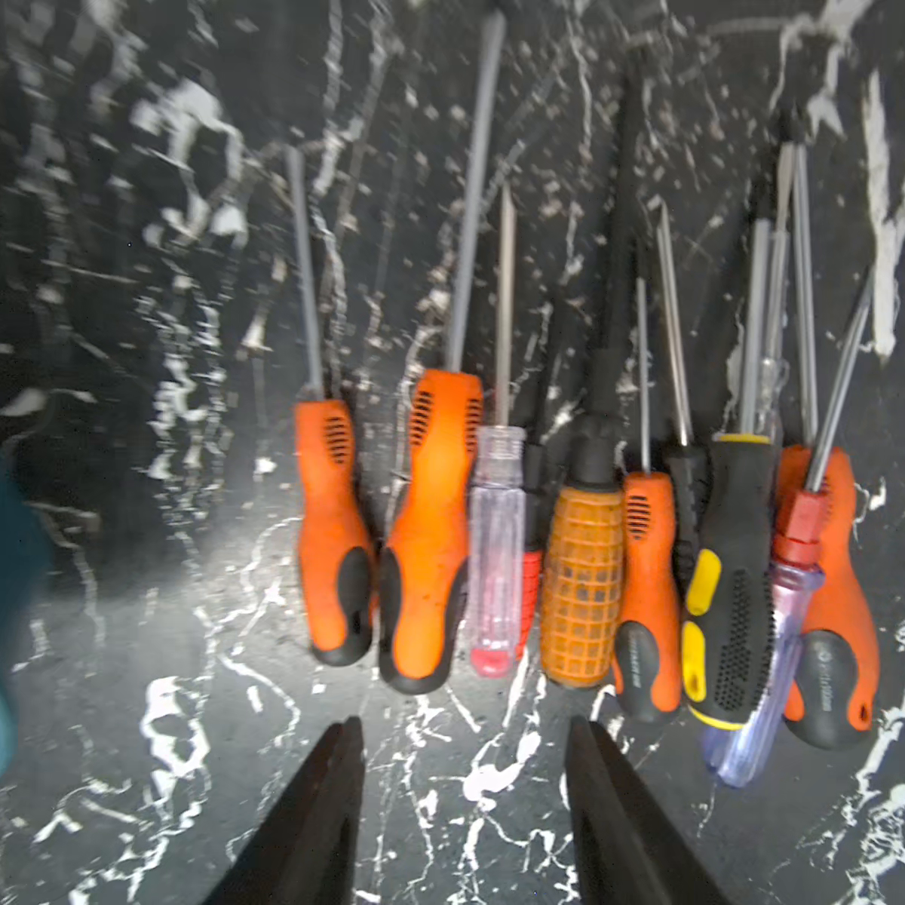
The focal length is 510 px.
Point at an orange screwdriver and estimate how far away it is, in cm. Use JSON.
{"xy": [647, 636], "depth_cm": 16.9}
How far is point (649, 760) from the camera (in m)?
0.210
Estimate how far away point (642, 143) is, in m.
0.157
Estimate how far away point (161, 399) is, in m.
0.172
